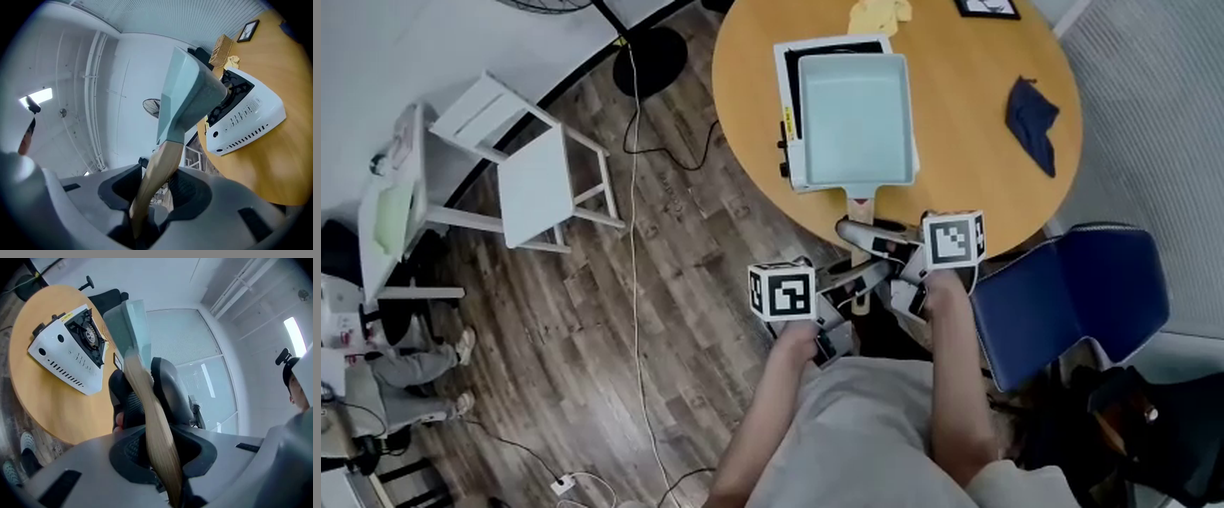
Looking at this photo, what's the depth of the surface at (182, 319)? No need to be exact.
Measured from the camera, the surface at (182, 319) is 1.11 metres away.

Any idea how far the surface at (229, 355) is from the surface at (218, 358)? No need to be exact.
In the real scene, the surface at (229, 355) and the surface at (218, 358) are separated by 0.39 metres, point to point.

Does the surface at (229, 355) sit beyond the 2.5 metres mark from the camera? True or false?
false

how far is it the surface at (209, 412) to the surface at (95, 343)
No need to be exact.
The actual distance between the surface at (209, 412) and the surface at (95, 343) is close to 1.41 metres.

How much is the distance from the surface at (154, 353) to the surface at (182, 319)? No need to be exact.
A string stretched from the surface at (154, 353) to the surface at (182, 319) would measure 0.86 metres.

